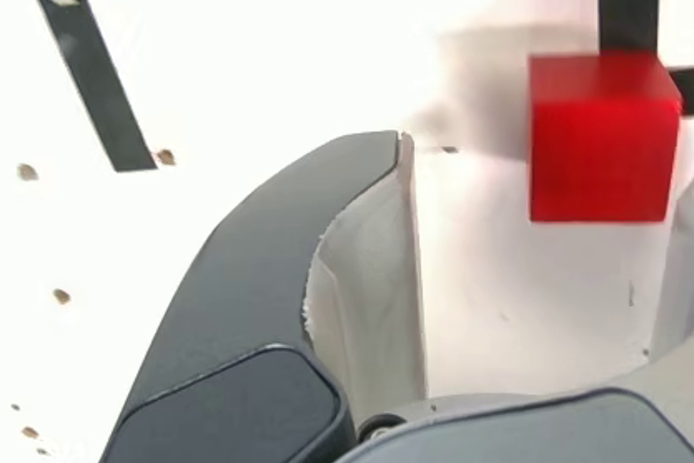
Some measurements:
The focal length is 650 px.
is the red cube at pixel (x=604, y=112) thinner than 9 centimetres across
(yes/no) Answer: yes
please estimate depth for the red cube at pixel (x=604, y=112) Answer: 0.176 metres
